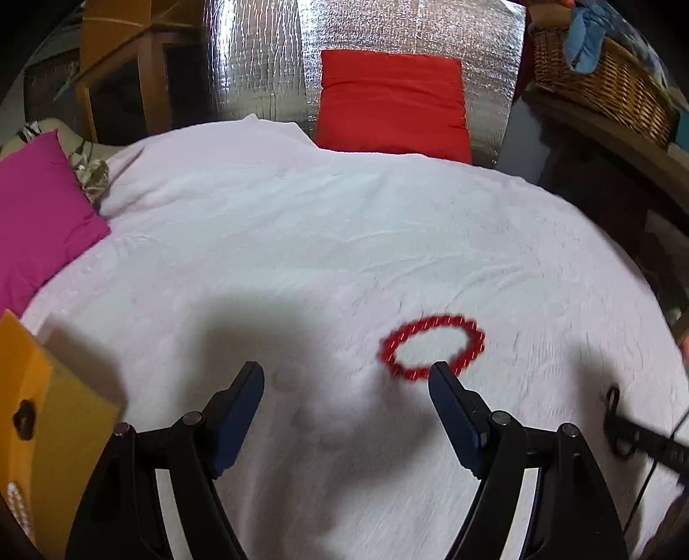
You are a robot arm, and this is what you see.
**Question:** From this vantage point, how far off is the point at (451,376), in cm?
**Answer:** ~10cm

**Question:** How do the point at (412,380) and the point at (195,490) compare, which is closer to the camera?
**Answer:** The point at (195,490)

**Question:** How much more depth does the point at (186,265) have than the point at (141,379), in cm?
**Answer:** ~8cm

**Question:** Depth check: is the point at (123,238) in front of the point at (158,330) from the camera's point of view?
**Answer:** No

